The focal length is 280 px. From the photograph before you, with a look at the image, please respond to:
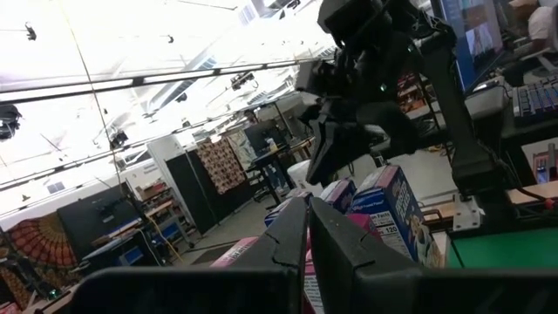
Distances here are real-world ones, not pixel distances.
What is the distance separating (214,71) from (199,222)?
9.240ft

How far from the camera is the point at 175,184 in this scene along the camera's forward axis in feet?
16.941

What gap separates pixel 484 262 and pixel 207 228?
5349 millimetres

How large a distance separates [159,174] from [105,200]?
1831mm

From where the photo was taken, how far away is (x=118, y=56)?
10.881ft

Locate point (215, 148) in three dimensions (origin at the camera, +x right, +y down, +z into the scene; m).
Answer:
(-1.325, -0.220, 5.712)

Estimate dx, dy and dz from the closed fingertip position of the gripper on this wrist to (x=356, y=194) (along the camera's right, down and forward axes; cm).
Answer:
(6.9, 1.8, 19.0)

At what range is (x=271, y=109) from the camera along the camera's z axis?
5104 mm

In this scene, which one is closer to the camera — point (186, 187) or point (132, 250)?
point (132, 250)

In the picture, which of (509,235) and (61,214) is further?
(61,214)

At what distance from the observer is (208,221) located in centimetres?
544.4

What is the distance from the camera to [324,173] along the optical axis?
33.5cm

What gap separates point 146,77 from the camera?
3.074 metres

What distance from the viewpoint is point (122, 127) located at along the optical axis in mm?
4454

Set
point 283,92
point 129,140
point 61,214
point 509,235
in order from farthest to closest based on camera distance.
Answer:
1. point 283,92
2. point 129,140
3. point 61,214
4. point 509,235

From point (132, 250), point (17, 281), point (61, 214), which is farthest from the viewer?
point (132, 250)

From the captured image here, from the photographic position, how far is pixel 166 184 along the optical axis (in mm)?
4883

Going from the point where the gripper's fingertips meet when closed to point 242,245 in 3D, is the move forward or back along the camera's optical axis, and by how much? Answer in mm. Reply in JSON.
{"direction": "forward", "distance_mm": 202}

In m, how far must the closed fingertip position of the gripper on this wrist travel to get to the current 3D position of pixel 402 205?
0.224

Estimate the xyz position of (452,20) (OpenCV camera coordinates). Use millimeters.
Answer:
(472, -385, 773)

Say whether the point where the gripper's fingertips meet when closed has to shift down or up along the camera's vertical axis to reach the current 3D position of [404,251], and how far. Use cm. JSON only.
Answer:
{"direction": "down", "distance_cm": 7.2}

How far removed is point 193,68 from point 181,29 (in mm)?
522

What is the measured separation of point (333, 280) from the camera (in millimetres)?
71

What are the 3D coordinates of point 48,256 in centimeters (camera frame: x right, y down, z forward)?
(-247.8, 103.4, 297.3)

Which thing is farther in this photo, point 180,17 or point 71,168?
point 71,168

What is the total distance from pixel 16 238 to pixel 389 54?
4008mm

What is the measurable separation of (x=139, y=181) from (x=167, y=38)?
235.2 centimetres
